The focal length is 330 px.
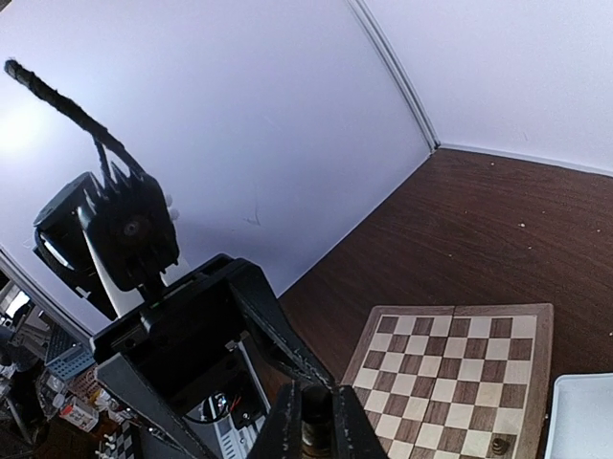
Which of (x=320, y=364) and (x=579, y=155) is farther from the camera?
(x=579, y=155)

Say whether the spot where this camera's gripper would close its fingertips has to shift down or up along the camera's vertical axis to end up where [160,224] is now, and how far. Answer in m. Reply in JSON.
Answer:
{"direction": "up", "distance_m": 0.056}

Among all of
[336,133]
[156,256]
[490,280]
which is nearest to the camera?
[156,256]

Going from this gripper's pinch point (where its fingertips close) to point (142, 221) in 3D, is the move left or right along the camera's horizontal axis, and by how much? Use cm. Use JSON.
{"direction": "left", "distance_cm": 7.0}

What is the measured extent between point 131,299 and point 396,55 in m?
0.818

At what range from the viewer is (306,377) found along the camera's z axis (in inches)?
5.77

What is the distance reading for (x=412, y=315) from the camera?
465 mm

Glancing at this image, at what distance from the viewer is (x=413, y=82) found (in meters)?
0.764

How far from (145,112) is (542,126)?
0.798 meters

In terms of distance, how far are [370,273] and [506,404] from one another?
0.376 m

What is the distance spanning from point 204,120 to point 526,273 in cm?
65.3

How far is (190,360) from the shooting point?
0.568 ft

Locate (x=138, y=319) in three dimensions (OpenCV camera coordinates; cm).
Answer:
(-9.5, 5.1, 15.7)

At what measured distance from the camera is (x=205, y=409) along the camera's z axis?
22.63 inches

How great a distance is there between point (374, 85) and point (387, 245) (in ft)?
1.362

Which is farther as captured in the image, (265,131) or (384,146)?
(384,146)

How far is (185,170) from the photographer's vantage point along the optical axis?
63.4 cm

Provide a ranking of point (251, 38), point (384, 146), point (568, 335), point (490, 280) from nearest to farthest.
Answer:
1. point (568, 335)
2. point (490, 280)
3. point (251, 38)
4. point (384, 146)

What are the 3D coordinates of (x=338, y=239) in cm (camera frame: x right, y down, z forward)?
(6.7, 3.2, 81.4)

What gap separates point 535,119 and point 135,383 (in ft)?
2.374

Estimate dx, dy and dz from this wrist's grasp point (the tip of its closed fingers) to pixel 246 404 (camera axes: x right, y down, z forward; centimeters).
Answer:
(-12.0, 26.9, 43.3)

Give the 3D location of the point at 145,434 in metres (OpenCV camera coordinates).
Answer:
(-0.394, 0.493, 0.591)

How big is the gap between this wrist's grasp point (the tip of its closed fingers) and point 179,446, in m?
0.068

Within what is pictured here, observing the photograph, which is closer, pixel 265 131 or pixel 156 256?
pixel 156 256

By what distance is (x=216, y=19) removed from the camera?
57.0 cm

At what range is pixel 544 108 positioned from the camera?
1.591ft

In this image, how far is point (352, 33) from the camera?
0.707 m
